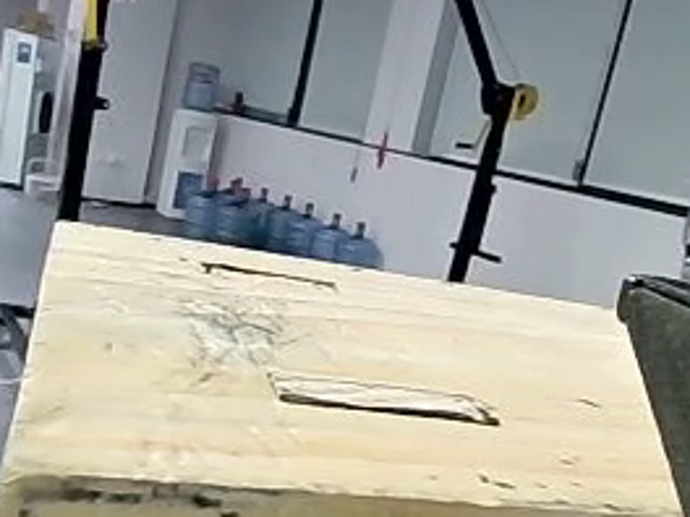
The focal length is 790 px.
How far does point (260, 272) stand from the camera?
0.217 metres

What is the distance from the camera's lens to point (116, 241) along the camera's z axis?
0.219m

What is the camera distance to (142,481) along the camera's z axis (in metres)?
0.097

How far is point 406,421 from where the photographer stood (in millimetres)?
136

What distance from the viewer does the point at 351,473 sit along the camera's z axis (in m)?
0.112

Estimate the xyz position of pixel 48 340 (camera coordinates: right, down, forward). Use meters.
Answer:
(-0.051, 0.014, 0.134)

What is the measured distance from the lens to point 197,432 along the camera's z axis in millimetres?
112

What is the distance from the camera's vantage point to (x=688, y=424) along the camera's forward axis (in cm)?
8.7

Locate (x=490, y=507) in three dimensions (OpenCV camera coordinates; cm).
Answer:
(2.0, 3.5, 11.6)

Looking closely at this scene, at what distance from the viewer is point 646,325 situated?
9.7 cm

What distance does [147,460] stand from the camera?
0.335 feet
